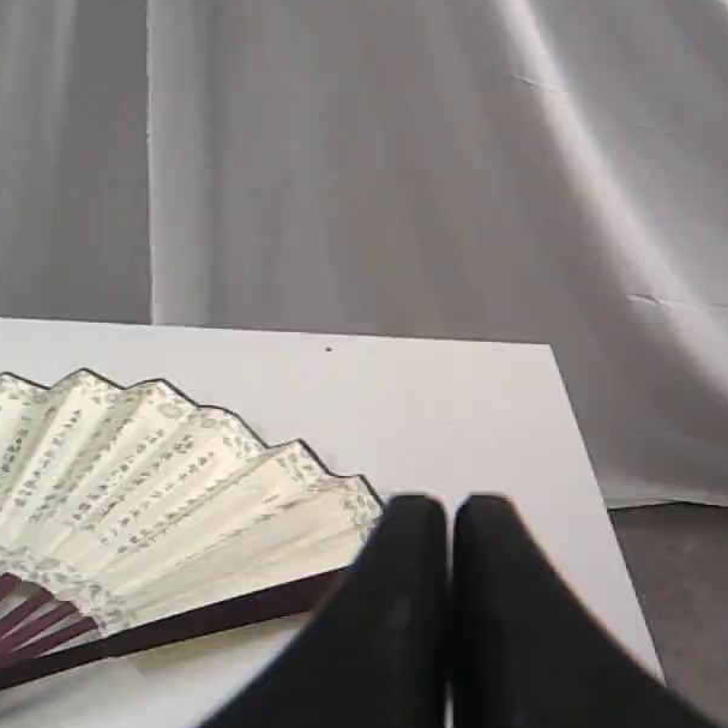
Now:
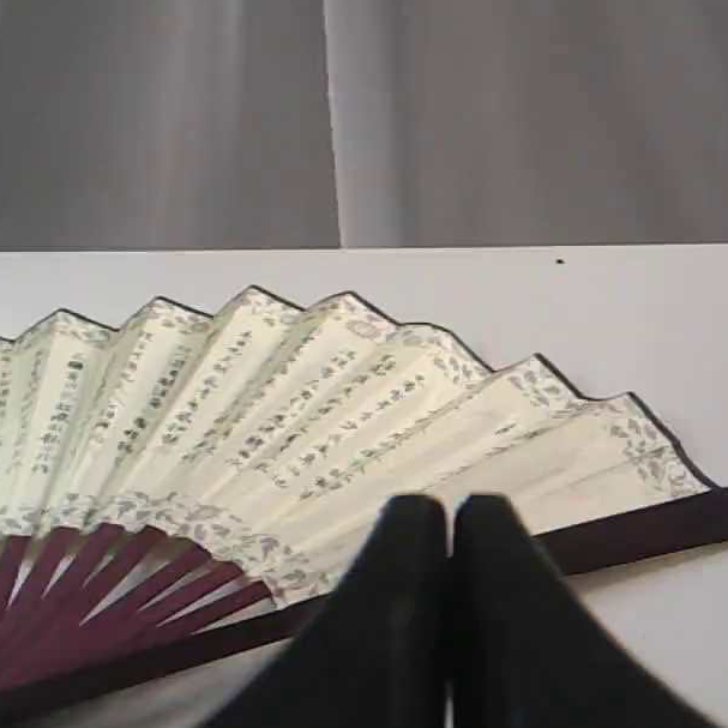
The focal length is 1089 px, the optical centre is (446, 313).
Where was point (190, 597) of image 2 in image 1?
[38, 628]
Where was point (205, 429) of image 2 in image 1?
[46, 494]
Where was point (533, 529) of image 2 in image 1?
[279, 580]
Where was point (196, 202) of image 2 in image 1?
[14, 211]
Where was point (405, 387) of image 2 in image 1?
[200, 462]
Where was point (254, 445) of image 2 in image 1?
[84, 509]
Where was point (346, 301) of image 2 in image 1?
[158, 387]
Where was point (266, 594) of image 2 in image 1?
[93, 626]
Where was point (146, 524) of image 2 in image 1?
[5, 571]
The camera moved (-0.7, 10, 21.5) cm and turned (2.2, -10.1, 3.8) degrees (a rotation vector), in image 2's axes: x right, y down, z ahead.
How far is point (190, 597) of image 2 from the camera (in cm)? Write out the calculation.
Same point in image 1: (38, 628)
Lens distortion: small
Corrected for the turn = (38, 628) rotated by (-2.2, 10.1, -3.8) degrees = (264, 677)
Disparity in y = 677 - 597 = 80 px
Pixels from centre = 677 - 313 = 364 px
Depth = (focal length · move down - pixels from centre · move ahead) / disparity = (1089 · 10 - 364 · 21.5) / 80 = (10890 - 7826) / 80 = 3064 / 80 = 38.3 cm
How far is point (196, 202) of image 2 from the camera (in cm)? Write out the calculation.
Same point in image 1: (14, 211)
Lens distortion: small
Corrected for the turn = (14, 211) rotated by (-2.2, 10.1, -3.8) degrees = (220, 278)
Disparity in y = 278 - 202 = 76 px
Pixels from centre = 278 - 313 = -35 px
Depth = (focal length · move down - pixels from centre · move ahead) / disparity = (1089 · 10 - (-35) · 21.5) / 76 = (10890 - (-752.5)) / 76 = 11642.5 / 76 = 153.2 cm
